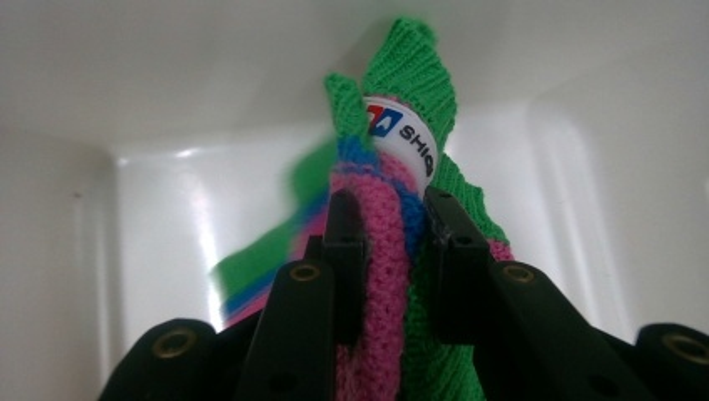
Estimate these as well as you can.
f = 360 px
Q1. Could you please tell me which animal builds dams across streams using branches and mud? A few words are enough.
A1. The beaver

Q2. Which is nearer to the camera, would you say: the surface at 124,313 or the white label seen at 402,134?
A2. The white label seen at 402,134.

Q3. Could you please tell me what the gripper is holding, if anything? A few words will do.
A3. A colourful knitted item

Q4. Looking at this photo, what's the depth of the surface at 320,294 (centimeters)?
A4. Approx. 6.4cm.

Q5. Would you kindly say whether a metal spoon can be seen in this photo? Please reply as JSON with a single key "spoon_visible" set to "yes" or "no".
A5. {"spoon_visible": "no"}

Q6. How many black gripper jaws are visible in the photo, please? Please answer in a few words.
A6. Two jaws

